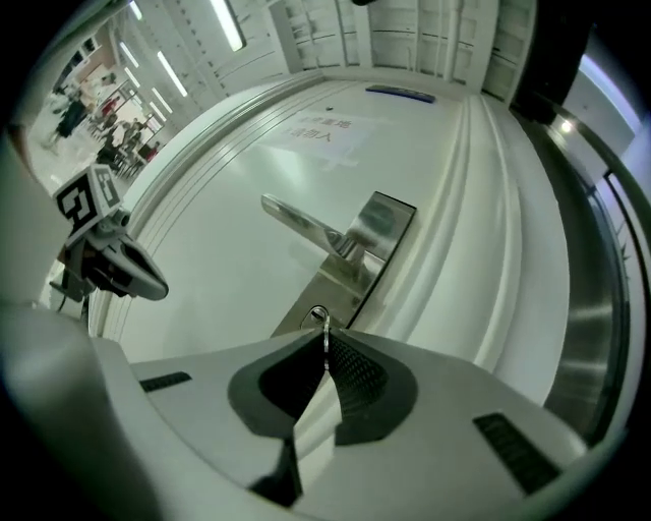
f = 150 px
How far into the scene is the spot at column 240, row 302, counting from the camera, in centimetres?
I'd estimate 20.4 cm.
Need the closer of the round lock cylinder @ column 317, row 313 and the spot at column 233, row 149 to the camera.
The round lock cylinder @ column 317, row 313, by the look of it.
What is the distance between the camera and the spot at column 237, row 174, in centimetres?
That's 33.6 cm.
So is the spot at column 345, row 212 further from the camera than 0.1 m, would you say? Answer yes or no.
yes
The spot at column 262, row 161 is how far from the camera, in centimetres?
33.5 cm, roughly.
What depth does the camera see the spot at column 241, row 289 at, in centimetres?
Estimated at 21.2 cm.
